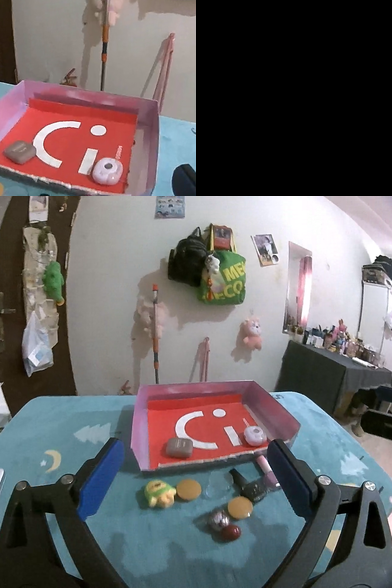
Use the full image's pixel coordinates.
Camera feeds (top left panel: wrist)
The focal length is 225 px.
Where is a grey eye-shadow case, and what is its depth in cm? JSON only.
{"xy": [19, 151], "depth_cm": 38.6}
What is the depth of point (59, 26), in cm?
139.8
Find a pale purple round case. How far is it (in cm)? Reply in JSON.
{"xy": [107, 171], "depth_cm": 34.5}
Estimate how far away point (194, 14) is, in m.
1.09
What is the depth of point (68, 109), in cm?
50.7
